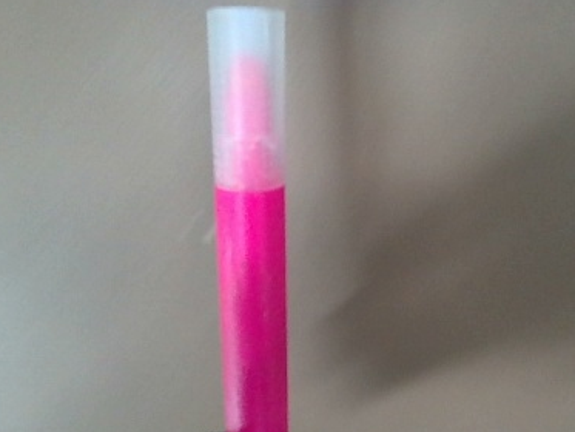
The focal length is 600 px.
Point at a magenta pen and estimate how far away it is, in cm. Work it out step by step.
Location: (244, 33)
Edge pixels: (219, 284), (285, 284)
Size in the image = 285 - 219 = 66 px
Physical size ≈ 1.4 cm
Depth = focal length * physical size / size in the image = 600 * 1.4 / 66 = 12.7 cm
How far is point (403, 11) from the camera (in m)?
0.147
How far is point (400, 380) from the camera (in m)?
0.198
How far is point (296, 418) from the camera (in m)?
0.215
